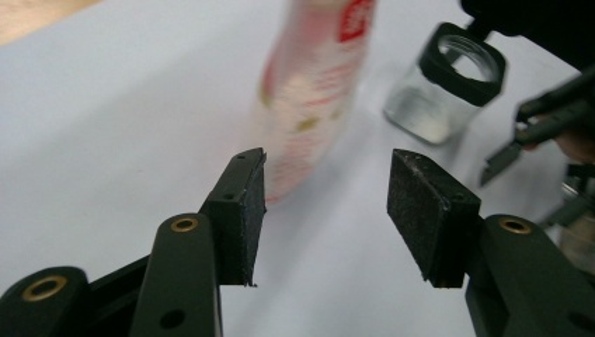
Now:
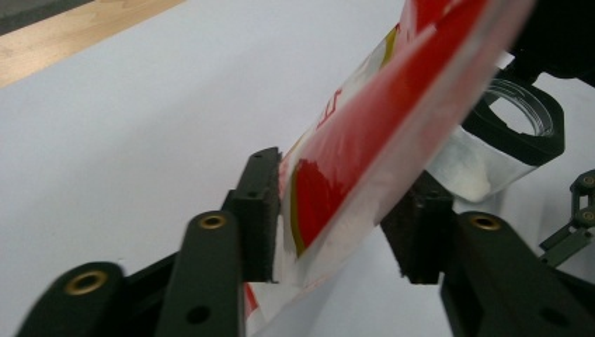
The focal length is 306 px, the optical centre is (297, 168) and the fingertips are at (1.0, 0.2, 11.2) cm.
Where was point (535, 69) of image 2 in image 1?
[486, 26]
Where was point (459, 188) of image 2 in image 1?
[424, 132]
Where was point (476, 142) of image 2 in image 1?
[436, 90]
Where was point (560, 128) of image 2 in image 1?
[502, 75]
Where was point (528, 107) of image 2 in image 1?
[480, 60]
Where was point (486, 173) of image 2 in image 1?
[447, 120]
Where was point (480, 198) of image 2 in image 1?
[441, 140]
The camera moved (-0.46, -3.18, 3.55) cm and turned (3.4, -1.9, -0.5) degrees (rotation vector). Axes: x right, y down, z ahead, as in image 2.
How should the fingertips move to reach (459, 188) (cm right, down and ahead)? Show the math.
Match in image 1: (424, 132)
Lens distortion: small
With the camera's turn undone = (424, 132) rotated by (-3.4, 1.9, 0.5) degrees = (436, 151)
Disparity in y = 151 - 188 = -37 px
Pixels from centre = 151 - 168 = -17 px
Depth = (focal length · move down - pixels from centre · move ahead) / disparity = (306 · (-3.18) - (-17) · 3.55) / (-37) = (-973.08 - (-60.35)) / (-37) = -912.73 / (-37) = 24.7 cm
Right of the camera = (x - centre x) · depth / focal length = (459 - 297) · 24.7 / 306 = 13.1 cm
Down from the camera = (y - centre y) · depth / focal length = (188 - 168) · 24.7 / 306 = 1.6 cm
From the fingertips = (right, down, depth) - fingertips = (13.1, 1.6, 24.7) - (1.0, 0.2, 11.2) = (12.1, 1.4, 13.5) cm
If I closed now, would that point be between the fingertips? no
